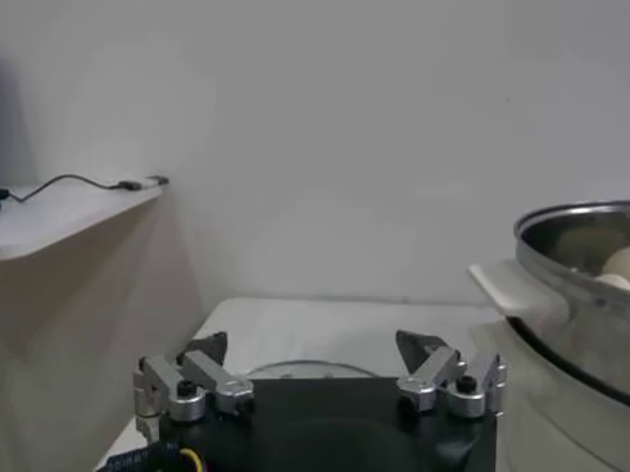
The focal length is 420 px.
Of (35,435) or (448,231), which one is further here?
(35,435)

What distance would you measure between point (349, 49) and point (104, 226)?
54.9 cm

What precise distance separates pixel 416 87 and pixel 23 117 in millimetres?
712

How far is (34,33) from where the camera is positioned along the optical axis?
2.364 feet

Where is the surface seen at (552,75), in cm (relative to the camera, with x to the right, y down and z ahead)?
(33.4, -22.7, 62.0)

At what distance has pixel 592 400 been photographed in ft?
0.945

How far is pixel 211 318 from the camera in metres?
0.702

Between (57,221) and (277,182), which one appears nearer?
(57,221)

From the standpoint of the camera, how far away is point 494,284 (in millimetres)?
345

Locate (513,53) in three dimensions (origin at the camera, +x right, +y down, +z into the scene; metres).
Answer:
(0.281, -0.259, 0.620)

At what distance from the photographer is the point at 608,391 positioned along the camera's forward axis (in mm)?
277

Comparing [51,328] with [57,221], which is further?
[51,328]

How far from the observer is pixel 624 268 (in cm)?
40.8

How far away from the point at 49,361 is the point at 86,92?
0.592m

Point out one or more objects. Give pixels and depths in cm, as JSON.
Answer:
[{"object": "steamer wall", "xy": [608, 308], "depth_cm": 27.2}]

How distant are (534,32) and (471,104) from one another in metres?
0.120

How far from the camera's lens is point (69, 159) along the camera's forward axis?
0.772 metres

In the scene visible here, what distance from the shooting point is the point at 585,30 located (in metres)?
0.601
